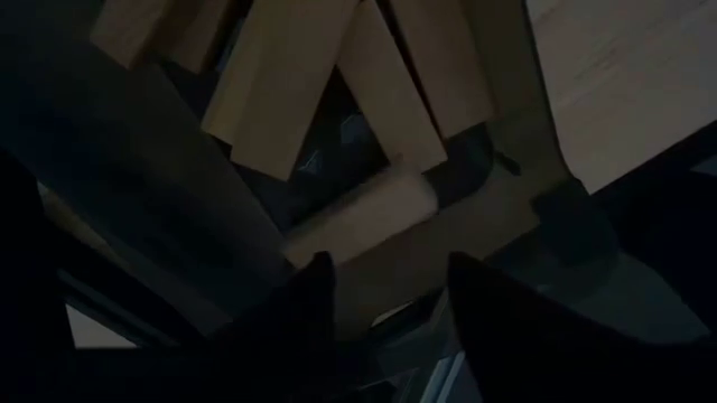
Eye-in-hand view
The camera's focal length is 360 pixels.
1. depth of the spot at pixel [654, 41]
166 mm
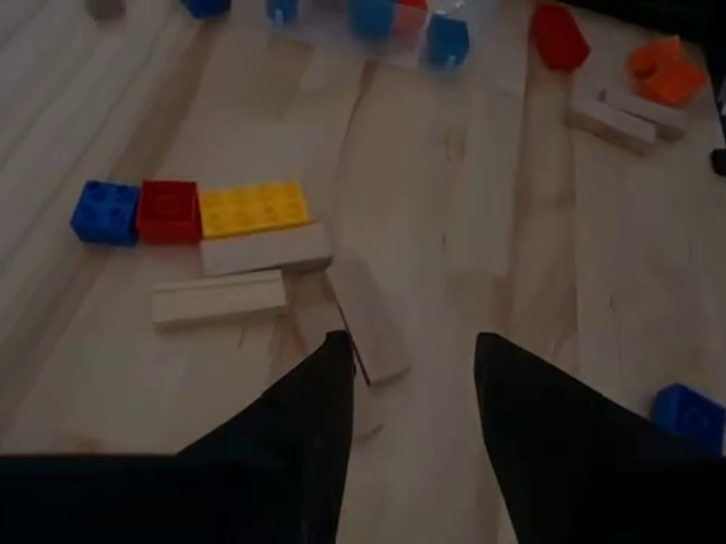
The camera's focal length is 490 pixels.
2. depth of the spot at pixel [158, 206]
289 mm
